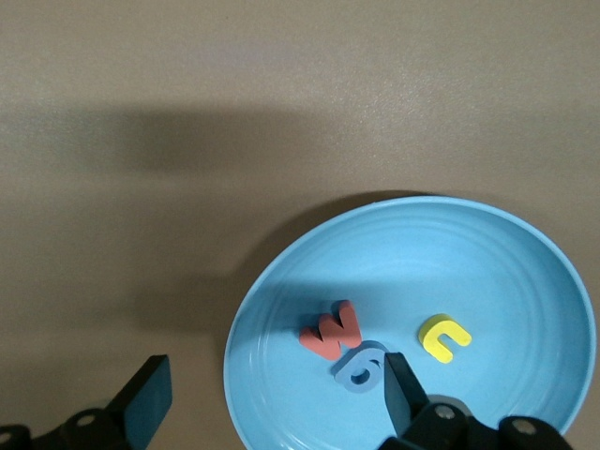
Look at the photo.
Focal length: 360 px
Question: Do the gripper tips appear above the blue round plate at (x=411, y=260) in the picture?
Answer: No.

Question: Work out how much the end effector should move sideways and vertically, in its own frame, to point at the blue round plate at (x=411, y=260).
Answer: The sideways and vertical offset from the gripper's axis to the blue round plate at (x=411, y=260) is 6.9 cm to the right and 3.8 cm up.

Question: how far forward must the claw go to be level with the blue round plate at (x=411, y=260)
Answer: Still 3.4 cm.

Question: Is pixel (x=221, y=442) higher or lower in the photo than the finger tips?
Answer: In the photo, pixel (x=221, y=442) appears lower than the finger tips.

